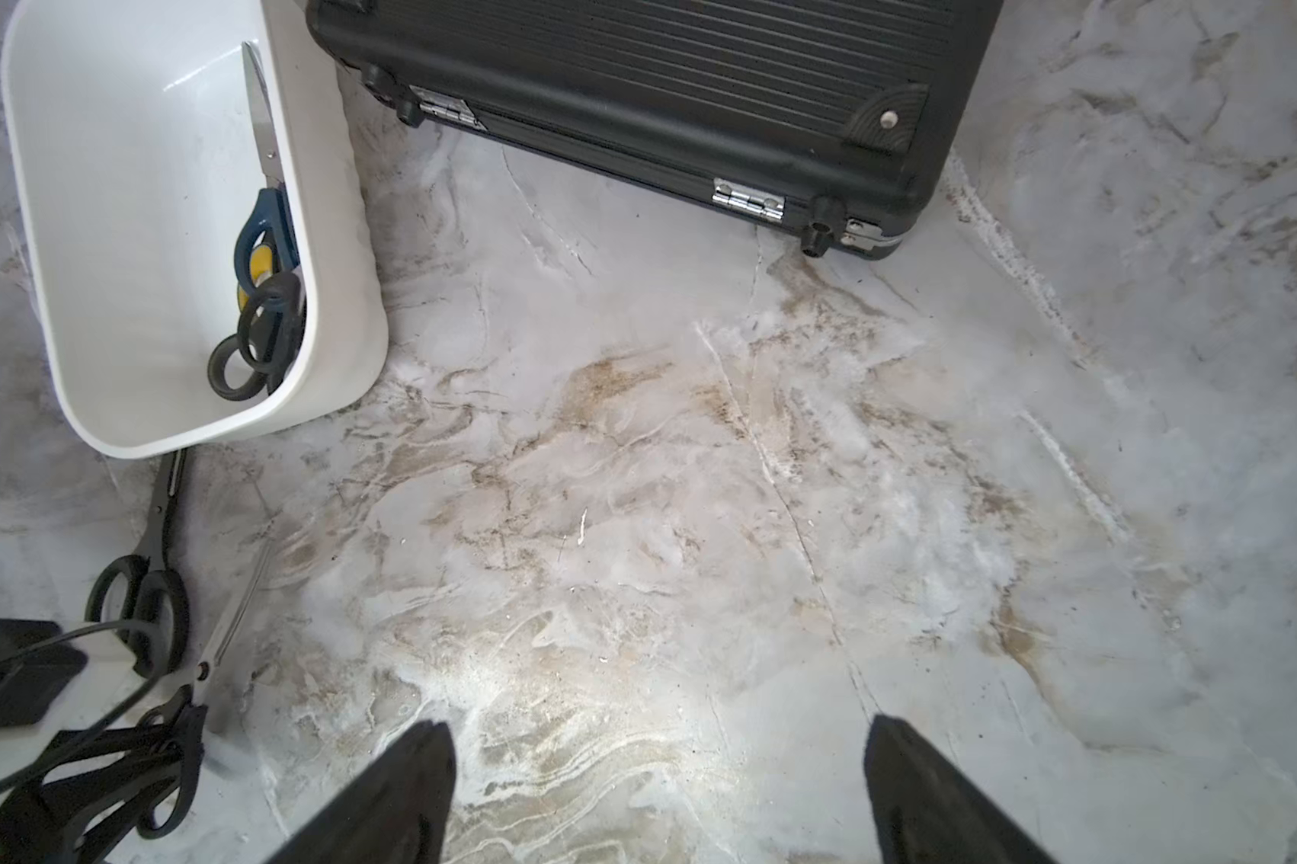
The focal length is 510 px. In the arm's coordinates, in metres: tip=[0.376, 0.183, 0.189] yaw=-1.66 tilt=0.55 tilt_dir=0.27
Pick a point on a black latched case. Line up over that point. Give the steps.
Black latched case: at (776, 109)
Spot straight below the gripper: (735, 577)
Error right in the image ≈ 0.021 m
Error up in the image ≈ 0.181 m
Image right, in the arm's axes = (cos(yaw), sin(yaw)) = (cos(-1.66), sin(-1.66)) = (-0.089, -0.996)
Image up, in the arm's axes = (-sin(yaw), cos(yaw)) = (0.996, -0.089)
Move = error right × image right + error up × image up = 0.021 × (-0.089, -0.996) + 0.181 × (0.996, -0.089) = (0.178, -0.037) m
Target = tip + move = (0.376, 0.183) + (0.178, -0.037) = (0.554, 0.146) m
Distance to move = √(0.178² + (-0.037)²) = 0.182 m
Lined up to begin with (within 0.02 m)? 0.182 ≥ 0.02, so no
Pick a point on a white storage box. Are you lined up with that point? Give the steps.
White storage box: at (136, 166)
Spot straight below the gripper: (735, 577)
Error right in the image ≈ -0.350 m
Error up in the image ≈ 0.218 m
Image right, in the arm's axes = (cos(yaw), sin(yaw)) = (cos(-1.66), sin(-1.66)) = (-0.089, -0.996)
Image up, in the arm's axes = (-sin(yaw), cos(yaw)) = (0.996, -0.089)
Move = error right × image right + error up × image up = -0.350 × (-0.089, -0.996) + 0.218 × (0.996, -0.089) = (0.248, 0.329) m
Target = tip + move = (0.376, 0.183) + (0.248, 0.329) = (0.624, 0.512) m
Distance to move = √(0.248² + 0.329²) = 0.412 m
Lined up (within 0.02 m)? 0.412 ≥ 0.02, so no
